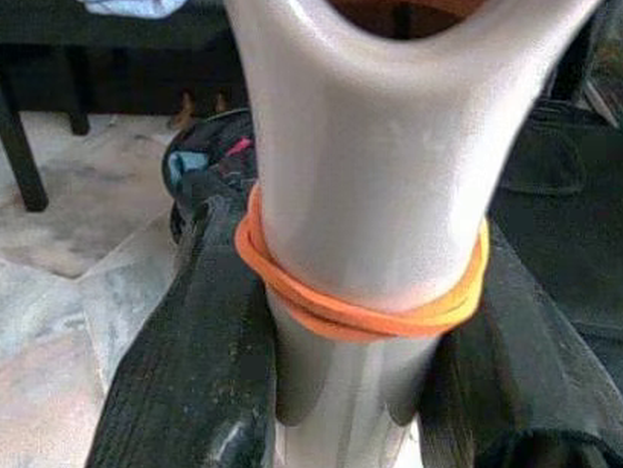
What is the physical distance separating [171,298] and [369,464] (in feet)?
0.14

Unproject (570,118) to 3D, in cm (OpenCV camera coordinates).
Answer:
(42.4, -19.1, 100.8)

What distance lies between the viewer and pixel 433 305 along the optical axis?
6.4cm

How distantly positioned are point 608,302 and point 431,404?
2.404 ft

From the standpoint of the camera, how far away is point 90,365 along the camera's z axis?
0.90 m

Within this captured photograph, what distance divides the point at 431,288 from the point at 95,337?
3.106 feet

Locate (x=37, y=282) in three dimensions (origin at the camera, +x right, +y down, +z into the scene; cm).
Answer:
(-44.4, 7.8, 100.0)

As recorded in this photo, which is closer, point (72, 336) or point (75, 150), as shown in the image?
point (72, 336)

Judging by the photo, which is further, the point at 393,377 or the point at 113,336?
the point at 113,336

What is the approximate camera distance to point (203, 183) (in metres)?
0.80

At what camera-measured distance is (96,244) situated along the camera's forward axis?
106.2 cm

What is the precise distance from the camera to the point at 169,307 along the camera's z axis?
2.70 inches

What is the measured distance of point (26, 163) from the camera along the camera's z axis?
3.393ft

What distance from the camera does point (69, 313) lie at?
961 millimetres

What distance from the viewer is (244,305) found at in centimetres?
6.8

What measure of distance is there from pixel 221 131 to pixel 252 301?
32.17 inches

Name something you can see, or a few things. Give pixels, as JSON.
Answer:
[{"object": "orange rubber band", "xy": [358, 304]}]

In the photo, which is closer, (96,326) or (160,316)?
(160,316)
